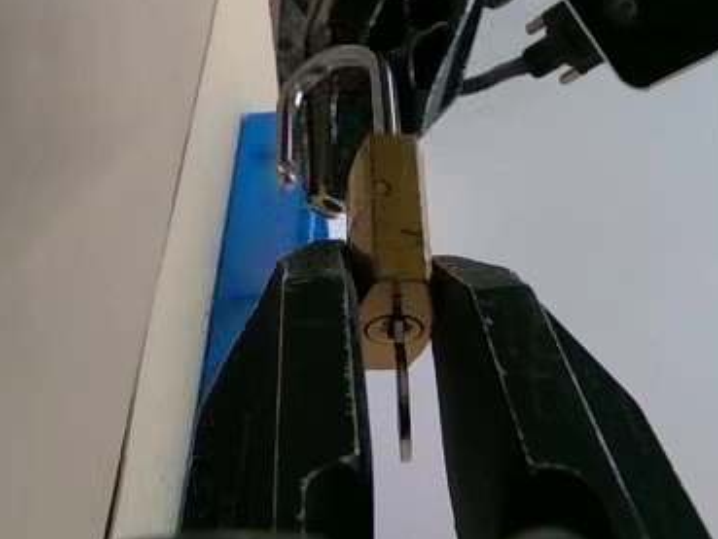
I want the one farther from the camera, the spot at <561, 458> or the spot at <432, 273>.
spot at <432, 273>
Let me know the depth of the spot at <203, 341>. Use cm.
45.5
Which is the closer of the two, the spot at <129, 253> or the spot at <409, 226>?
spot at <409, 226>
